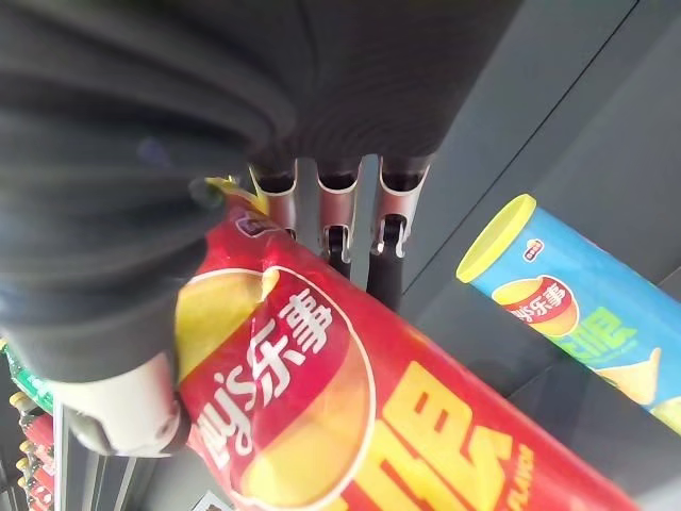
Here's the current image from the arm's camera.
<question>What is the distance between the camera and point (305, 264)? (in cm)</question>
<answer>about 9.3 centimeters</answer>
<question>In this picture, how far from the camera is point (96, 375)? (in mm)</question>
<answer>about 63 millimeters</answer>
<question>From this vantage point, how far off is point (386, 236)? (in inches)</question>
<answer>about 4.8 inches</answer>
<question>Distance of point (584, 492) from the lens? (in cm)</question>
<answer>about 7.2 centimeters</answer>
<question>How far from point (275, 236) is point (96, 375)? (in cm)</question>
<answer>about 5.5 centimeters</answer>
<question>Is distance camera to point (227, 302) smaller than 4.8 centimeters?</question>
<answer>no</answer>
